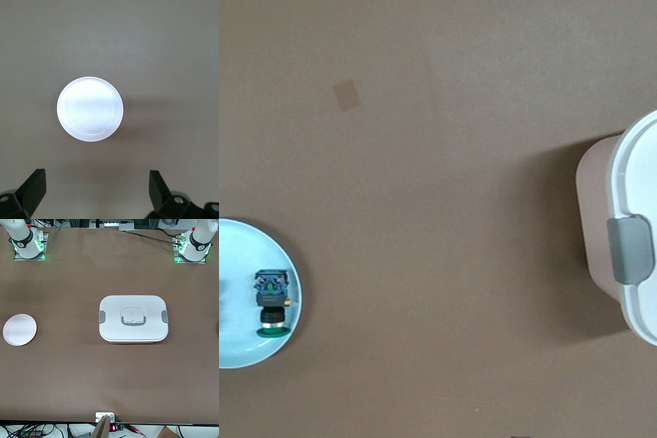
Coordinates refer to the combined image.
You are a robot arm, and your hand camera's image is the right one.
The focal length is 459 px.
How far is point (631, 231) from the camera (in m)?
0.43
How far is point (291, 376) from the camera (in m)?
0.59
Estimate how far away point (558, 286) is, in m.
0.59
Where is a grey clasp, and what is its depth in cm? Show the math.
Position in the image: (632, 250)
Endpoints: (627, 217), (636, 284)
Size in the image = sqrt((636 - 627)^2 + (284 - 217)^2) = 68 px
True size ≈ 6.7 cm
Depth = focal length * true size / size in the image = 459 * 6.7 / 68 = 45.2 cm
